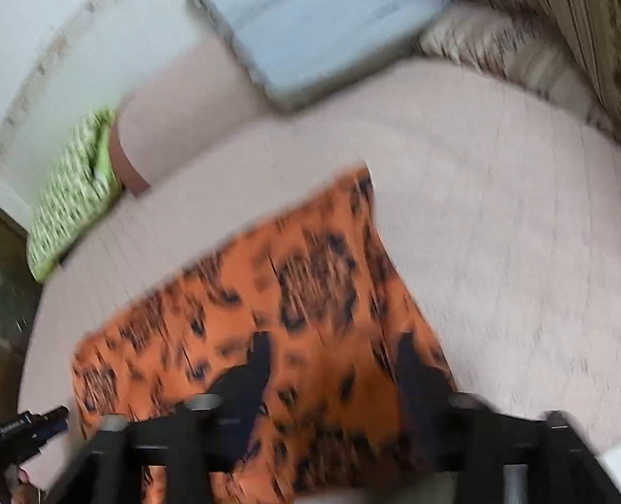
(1) Distance from the surface at x=421, y=408 to the surface at x=421, y=285?
Solution: 21 cm.
(2) Distance from the surface at x=122, y=143 to the surface at x=129, y=218?
Solution: 20 cm.
(3) Distance from the surface at x=334, y=24 to the surface at x=311, y=116?
Solution: 18 cm.
(4) Need depth of the surface at x=421, y=285 from the camera.
Solution: 27 cm.
